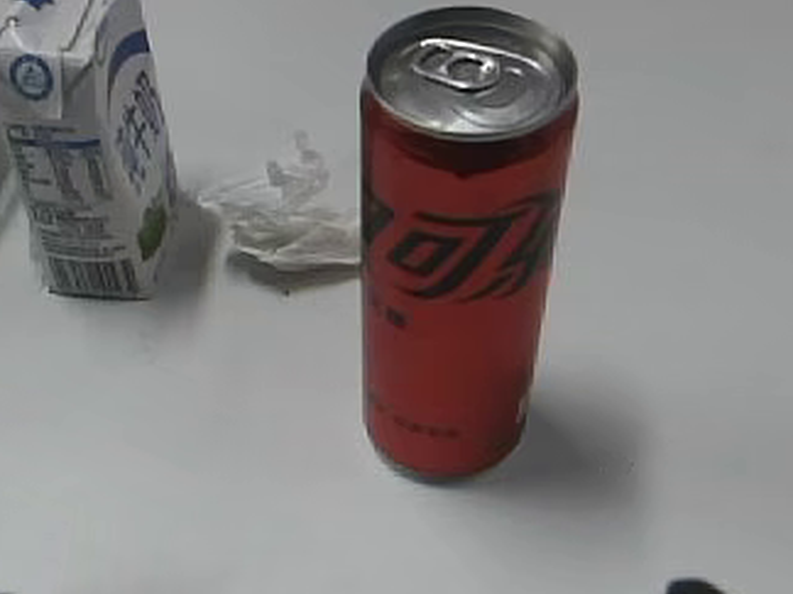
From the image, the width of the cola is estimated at fifty-four millimetres.
